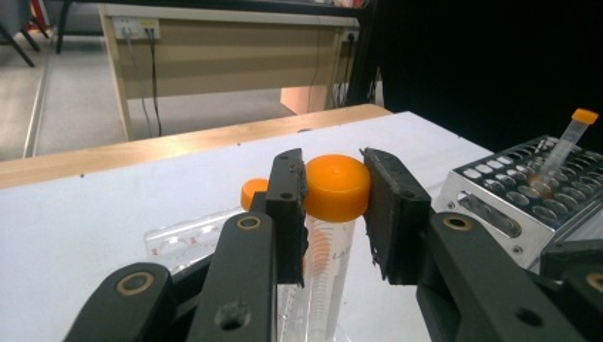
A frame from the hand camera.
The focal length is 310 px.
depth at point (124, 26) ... 1.3 m
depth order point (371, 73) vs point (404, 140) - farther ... point (371, 73)
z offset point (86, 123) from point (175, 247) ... 1.7 m
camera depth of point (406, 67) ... 1.4 m
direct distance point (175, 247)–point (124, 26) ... 1.4 m
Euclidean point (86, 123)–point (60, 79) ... 0.9 m
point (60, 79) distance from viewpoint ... 2.5 m
